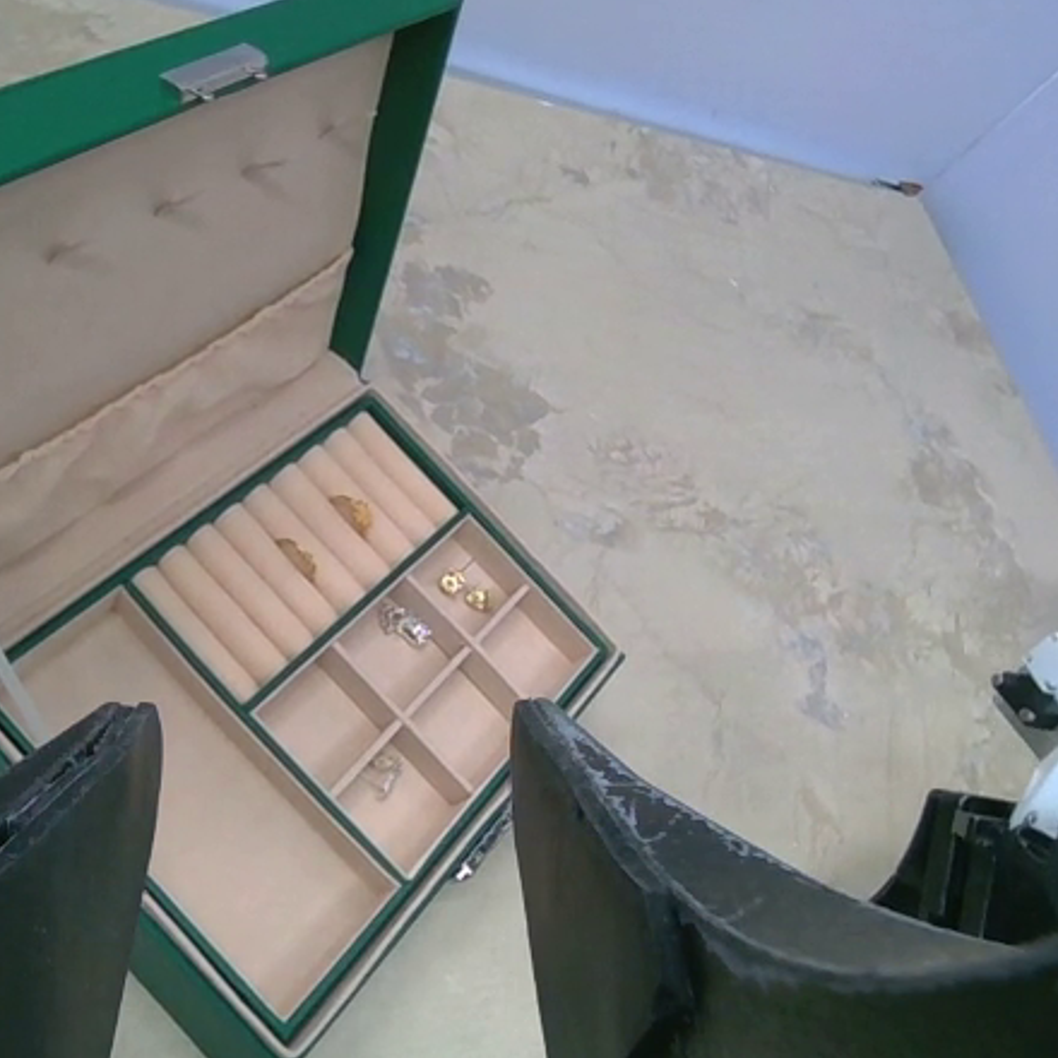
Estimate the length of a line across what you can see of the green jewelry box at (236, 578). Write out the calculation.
Actual size ≈ 28.8 cm
Edges: (94, 61), (352, 997)
Size in the image = √((352 − 94)² + (997 − 61)²) = 971 px
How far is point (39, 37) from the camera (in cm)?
55.9
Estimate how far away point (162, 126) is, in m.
0.28
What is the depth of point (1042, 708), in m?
0.41
